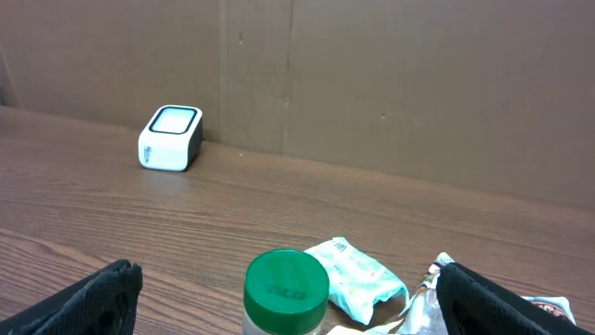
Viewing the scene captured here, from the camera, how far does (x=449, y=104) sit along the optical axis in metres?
0.54

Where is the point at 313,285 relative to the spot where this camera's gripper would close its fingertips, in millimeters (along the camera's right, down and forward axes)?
(14, 54, 130)

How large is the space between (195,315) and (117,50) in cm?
62.8

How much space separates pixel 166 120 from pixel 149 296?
35.2 centimetres

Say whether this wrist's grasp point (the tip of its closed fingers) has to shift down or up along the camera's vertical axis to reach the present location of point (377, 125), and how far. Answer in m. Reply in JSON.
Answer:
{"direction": "up", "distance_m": 0.114}

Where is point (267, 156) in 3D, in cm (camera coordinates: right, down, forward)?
(-5.8, -2.0, 63.9)

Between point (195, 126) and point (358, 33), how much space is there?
338 millimetres

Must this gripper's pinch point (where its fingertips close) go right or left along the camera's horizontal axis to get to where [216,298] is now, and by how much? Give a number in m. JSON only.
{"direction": "left", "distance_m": 0.080}

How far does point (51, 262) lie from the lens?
0.33 m

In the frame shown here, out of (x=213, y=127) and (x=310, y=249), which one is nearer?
(x=310, y=249)

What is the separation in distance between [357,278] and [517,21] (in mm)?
471

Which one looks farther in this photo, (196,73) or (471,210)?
(196,73)

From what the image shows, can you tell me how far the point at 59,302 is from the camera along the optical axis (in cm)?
6.5

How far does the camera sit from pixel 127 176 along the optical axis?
514mm

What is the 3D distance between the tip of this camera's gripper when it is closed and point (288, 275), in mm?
144

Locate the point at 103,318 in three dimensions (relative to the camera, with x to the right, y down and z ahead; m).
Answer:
(-0.051, 0.040, 0.079)

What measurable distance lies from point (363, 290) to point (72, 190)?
451 millimetres

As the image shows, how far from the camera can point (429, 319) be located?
27.1 cm

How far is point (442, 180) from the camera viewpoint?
59.2 cm

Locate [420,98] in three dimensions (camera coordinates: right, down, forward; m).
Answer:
(0.228, -0.123, 0.545)

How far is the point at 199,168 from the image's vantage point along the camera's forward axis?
562mm

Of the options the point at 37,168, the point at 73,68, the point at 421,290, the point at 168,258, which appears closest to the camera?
the point at 421,290

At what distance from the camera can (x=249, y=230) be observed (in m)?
0.41

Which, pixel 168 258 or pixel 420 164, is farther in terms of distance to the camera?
pixel 420 164

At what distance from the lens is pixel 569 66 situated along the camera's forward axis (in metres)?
0.47

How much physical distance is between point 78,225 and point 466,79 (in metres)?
0.63

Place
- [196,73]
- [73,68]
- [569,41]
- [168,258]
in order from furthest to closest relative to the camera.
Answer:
[73,68], [196,73], [569,41], [168,258]
